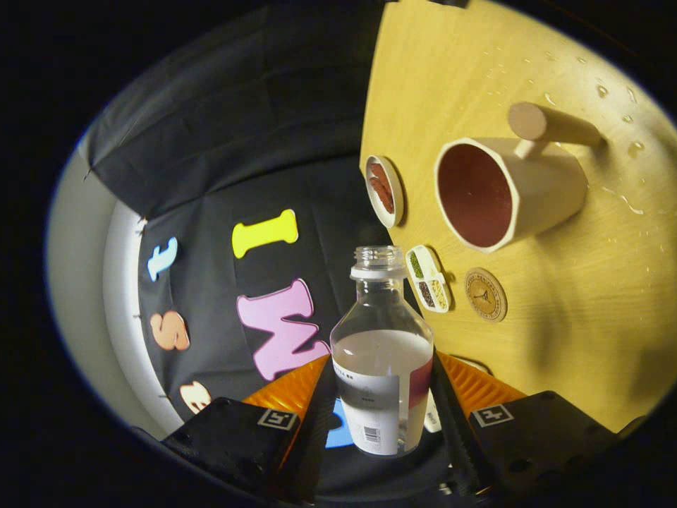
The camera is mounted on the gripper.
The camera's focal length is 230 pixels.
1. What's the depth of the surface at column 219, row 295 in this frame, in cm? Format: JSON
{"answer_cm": 81.3}
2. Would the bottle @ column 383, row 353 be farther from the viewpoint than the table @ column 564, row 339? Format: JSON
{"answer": false}
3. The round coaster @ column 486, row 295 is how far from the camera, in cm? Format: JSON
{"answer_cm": 27.6}
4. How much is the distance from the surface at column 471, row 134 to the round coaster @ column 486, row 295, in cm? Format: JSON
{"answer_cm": 25.8}
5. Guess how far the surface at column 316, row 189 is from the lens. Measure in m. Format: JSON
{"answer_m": 0.944}
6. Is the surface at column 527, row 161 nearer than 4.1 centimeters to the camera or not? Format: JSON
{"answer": false}
